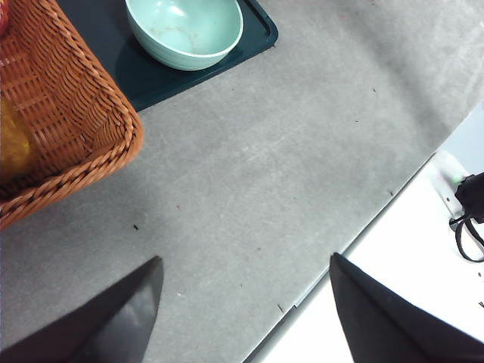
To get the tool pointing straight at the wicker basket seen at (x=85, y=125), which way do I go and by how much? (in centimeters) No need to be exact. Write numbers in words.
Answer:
fourteen centimetres to the left, one centimetre up
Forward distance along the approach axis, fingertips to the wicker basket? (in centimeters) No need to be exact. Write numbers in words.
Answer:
twenty centimetres
